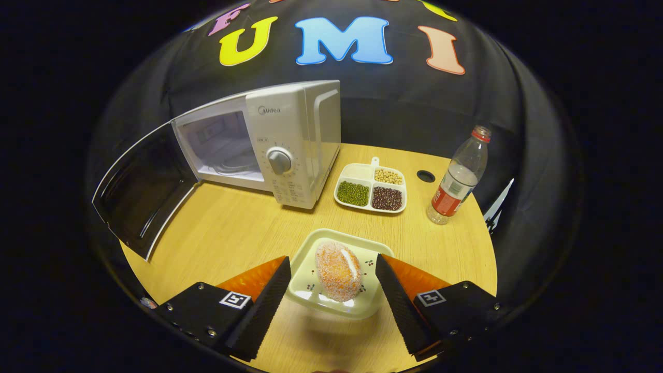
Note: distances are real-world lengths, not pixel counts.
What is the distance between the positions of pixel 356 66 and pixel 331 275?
0.60 meters

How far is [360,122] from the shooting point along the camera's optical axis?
1.666 feet

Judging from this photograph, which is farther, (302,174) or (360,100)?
(360,100)

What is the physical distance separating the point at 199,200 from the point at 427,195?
1.918 ft

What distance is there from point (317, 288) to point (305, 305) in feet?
0.12

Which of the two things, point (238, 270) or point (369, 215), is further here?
point (369, 215)

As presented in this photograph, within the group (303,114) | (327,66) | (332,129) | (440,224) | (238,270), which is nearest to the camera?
(303,114)

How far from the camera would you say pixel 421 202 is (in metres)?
0.32

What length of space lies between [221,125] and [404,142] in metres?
0.65

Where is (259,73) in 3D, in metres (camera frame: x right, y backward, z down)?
(-0.267, -0.417, -0.487)

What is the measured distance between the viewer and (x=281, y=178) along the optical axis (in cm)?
26.2

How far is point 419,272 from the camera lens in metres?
0.10

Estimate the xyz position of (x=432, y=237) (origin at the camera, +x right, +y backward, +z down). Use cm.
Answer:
(18.4, -25.4, 9.9)

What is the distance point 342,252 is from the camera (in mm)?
207

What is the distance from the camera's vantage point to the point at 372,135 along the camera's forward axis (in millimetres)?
533

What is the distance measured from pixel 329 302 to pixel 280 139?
0.867 feet

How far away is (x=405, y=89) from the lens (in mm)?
395

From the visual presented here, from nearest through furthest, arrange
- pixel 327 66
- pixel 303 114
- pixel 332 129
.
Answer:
pixel 303 114 < pixel 332 129 < pixel 327 66

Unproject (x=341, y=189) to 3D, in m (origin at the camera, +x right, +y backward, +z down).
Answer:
(0.019, -0.349, 0.000)

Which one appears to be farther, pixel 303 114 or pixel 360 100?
pixel 360 100

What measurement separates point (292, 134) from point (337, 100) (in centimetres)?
24.3

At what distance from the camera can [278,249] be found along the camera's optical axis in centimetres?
25.8

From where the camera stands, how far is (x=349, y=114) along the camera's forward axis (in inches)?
19.54
